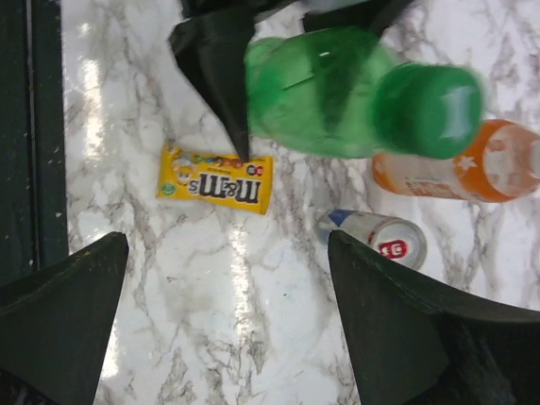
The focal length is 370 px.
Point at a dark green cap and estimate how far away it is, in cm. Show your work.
Location: (429, 108)
Edge pixels: (424, 156), (432, 65)
Span in the image = √((432 − 424)² + (156 − 65)²) = 91 px
Physical span ≈ 2.8 cm
Distance from the camera = focal length × physical span ÷ span in the image = 370 × 2.8 ÷ 91 = 11.4 cm
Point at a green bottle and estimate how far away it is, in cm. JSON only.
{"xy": [331, 93], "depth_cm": 14.5}
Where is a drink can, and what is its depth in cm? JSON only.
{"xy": [393, 236], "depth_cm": 31.2}
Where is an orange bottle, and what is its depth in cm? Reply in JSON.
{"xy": [497, 170], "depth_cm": 26.9}
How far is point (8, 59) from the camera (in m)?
0.392
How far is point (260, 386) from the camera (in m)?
0.434
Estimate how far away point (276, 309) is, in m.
0.435
